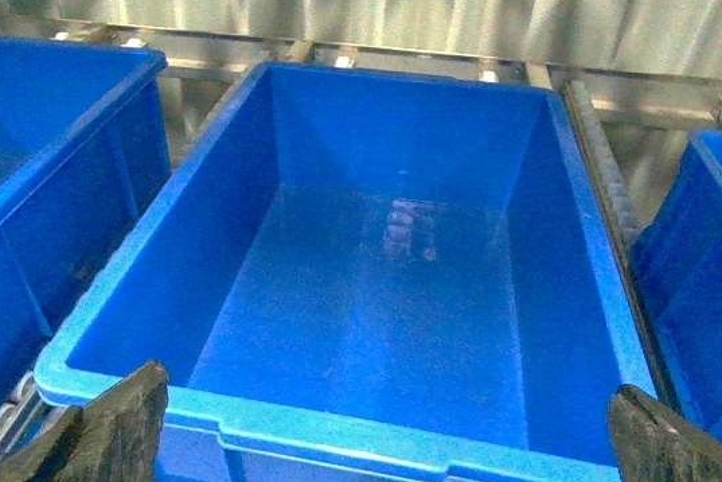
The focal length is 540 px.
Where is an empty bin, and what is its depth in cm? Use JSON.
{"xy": [312, 430], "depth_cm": 27.2}
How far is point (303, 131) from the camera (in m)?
0.70
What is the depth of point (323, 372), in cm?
51.0
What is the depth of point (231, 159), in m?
0.56
